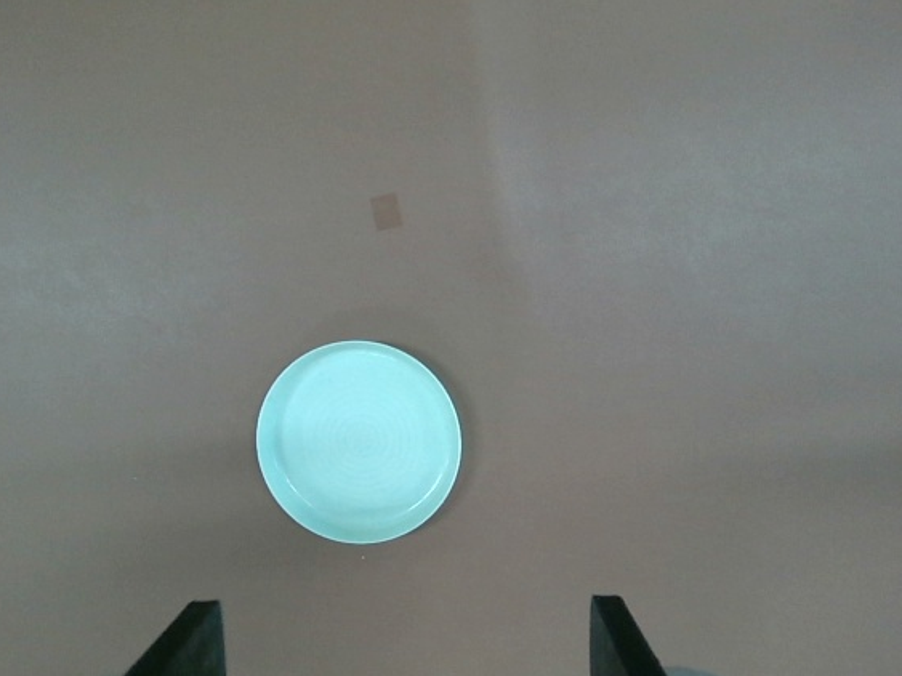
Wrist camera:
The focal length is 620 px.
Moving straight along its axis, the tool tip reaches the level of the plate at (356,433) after 16.0 in.
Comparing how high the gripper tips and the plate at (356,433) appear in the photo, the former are lower.
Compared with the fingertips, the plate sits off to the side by 3.0 in left.
